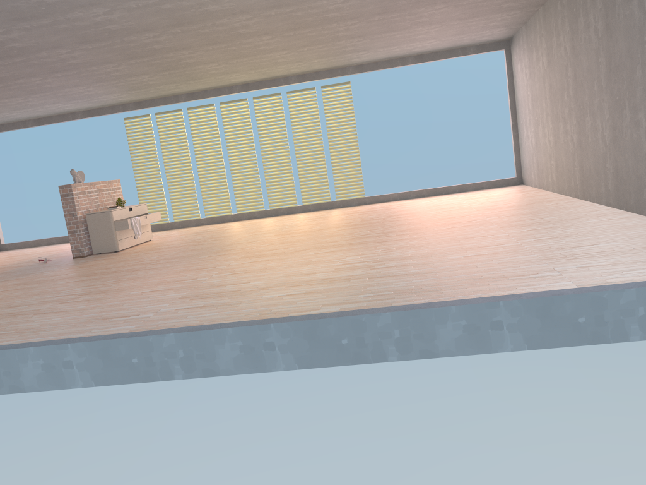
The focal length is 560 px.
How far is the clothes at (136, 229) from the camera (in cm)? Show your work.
Edges: (134, 216), (140, 237)
Actual span ≈ 31.8 cm
Apparent span = √((140 − 134)² + (237 − 216)²) = 22 px
Distance from the camera = focal length × actual span ÷ apparent span = 560 × 31.8 ÷ 22 = 809.5 cm
